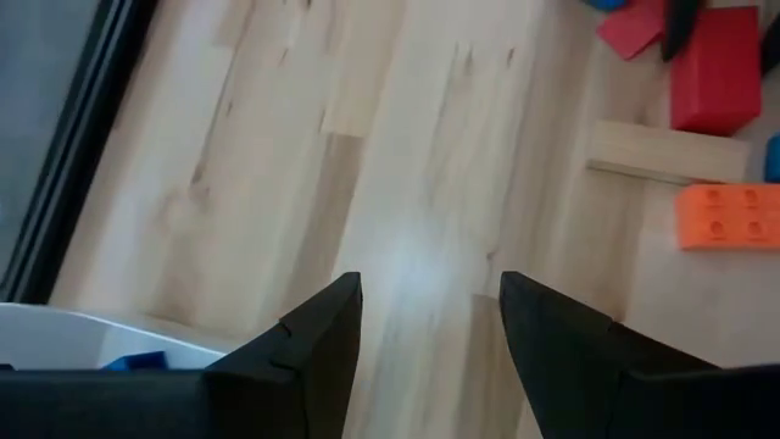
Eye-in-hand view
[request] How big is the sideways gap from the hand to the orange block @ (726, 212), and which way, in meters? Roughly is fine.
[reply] Right: 0.16 meters.
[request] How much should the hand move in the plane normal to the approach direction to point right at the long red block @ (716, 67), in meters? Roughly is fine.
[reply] Right: 0.16 meters, then up: 0.06 meters.
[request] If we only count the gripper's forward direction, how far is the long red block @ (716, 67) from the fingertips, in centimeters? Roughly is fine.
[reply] 12 centimeters.
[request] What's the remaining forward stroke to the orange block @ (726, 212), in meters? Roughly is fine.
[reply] 0.09 meters.
